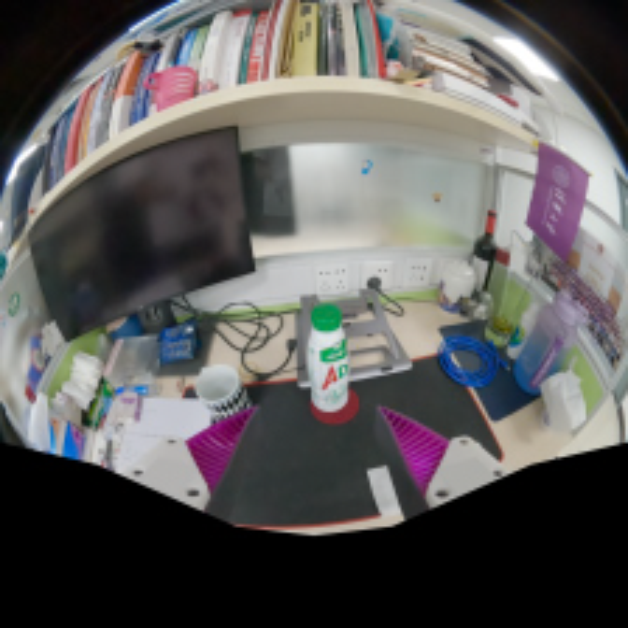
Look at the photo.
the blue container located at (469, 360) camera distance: 18.0 inches
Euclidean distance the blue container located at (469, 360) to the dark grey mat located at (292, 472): 16.7 inches
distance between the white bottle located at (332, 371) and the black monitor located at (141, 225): 16.7 inches
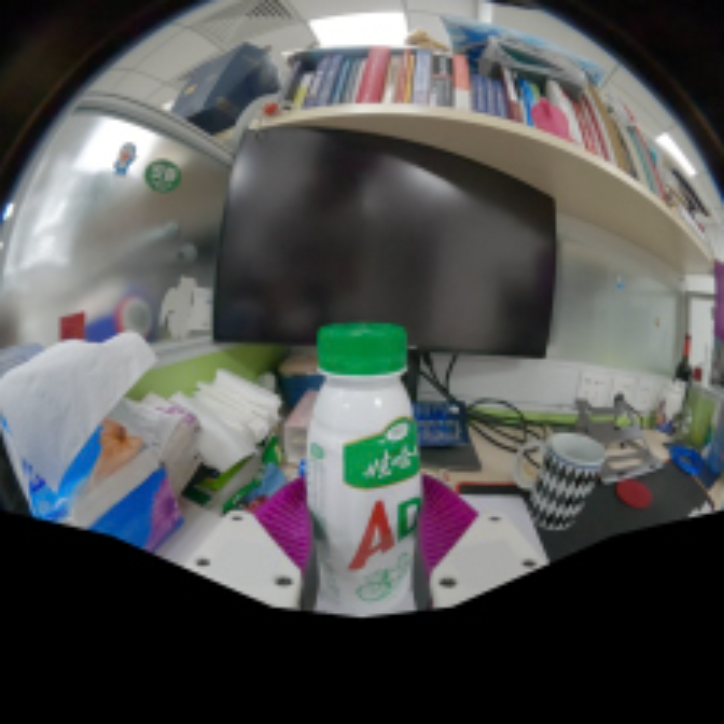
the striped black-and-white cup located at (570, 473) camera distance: 8.1 inches
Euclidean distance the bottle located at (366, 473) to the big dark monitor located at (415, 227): 13.9 inches
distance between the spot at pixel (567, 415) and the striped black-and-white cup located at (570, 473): 14.8 inches
